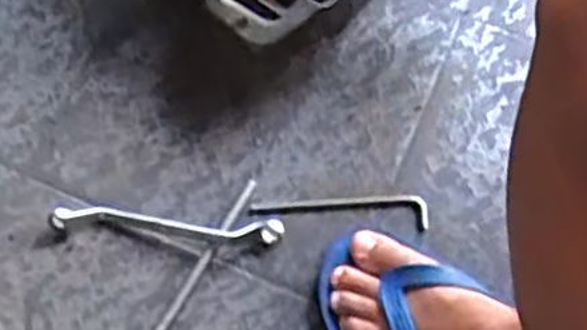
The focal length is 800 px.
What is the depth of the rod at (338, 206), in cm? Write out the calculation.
Opposite edges: (252, 204), (429, 222)
True size across the view ~ 14.9 cm
Size in pixels = sqrt((429 - 252)**2 + (222 - 204)**2) = 178 px
Distance = focal length * true size / size in pixels = 800 * 14.9 / 178 = 67.0 cm
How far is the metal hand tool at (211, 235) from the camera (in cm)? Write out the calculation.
Opposite edges: (48, 217), (283, 233)
True size across the view ~ 19.6 cm
Size in pixels = sqrt((283 - 48)**2 + (233 - 217)**2) = 236 px
Distance = focal length * true size / size in pixels = 800 * 19.6 / 236 = 66.4 cm
